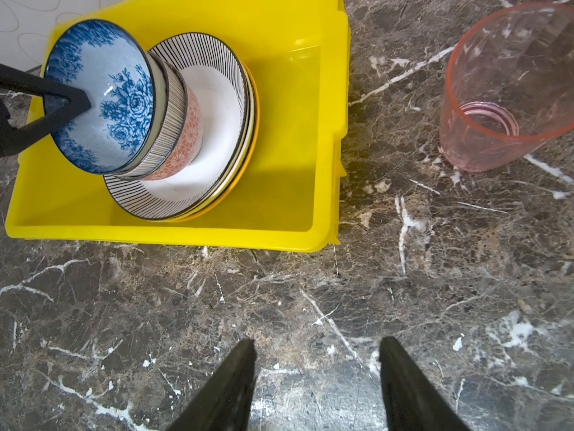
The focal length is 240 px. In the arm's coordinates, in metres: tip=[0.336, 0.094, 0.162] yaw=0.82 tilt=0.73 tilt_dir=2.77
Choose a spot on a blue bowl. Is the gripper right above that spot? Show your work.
Blue bowl: at (99, 60)
Spot straight below the gripper: (363, 300)
Offset right in the picture ≈ -0.212 m
Offset up in the picture ≈ 0.200 m
Picture right, in the arm's axes = (cos(yaw), sin(yaw)) = (cos(0.82), sin(0.82)) = (0.682, 0.731)
Picture up, in the arm's axes = (-sin(yaw), cos(yaw)) = (-0.731, 0.682)
Move = offset right × picture right + offset up × picture up = -0.212 × (0.682, 0.731) + 0.200 × (-0.731, 0.682) = (-0.291, -0.019) m
New position = tip + move = (0.336, 0.094) + (-0.291, -0.019) = (0.045, 0.075) m
Length of the move = √((-0.291)² + (-0.019)²) = 0.292 m
Lined up (within 0.02 m)? 0.292 ≥ 0.02, so no
